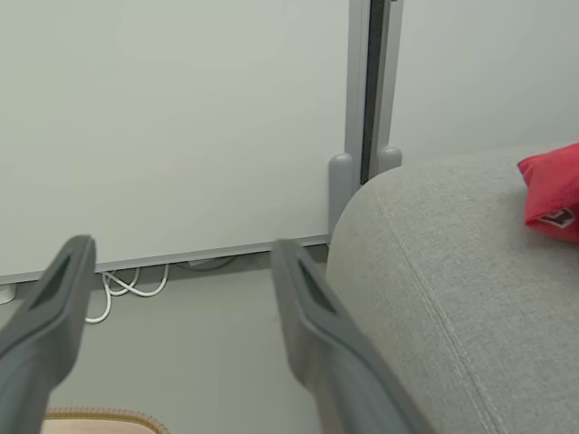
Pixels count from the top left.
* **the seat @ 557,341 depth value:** 295 millimetres
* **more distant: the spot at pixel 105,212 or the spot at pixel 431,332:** the spot at pixel 105,212
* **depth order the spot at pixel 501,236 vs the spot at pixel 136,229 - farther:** the spot at pixel 136,229
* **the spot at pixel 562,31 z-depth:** 752 millimetres
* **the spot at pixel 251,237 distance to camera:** 849 millimetres
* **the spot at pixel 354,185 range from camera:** 831 millimetres
